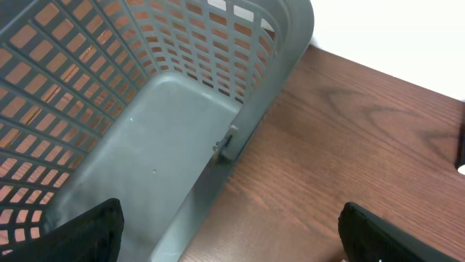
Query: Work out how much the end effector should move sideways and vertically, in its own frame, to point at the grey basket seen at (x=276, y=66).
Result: Right 3.2 cm / up 3.7 cm.
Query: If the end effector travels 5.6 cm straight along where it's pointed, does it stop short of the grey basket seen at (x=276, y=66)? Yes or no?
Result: Yes.
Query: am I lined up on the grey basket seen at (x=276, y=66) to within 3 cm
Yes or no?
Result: No.
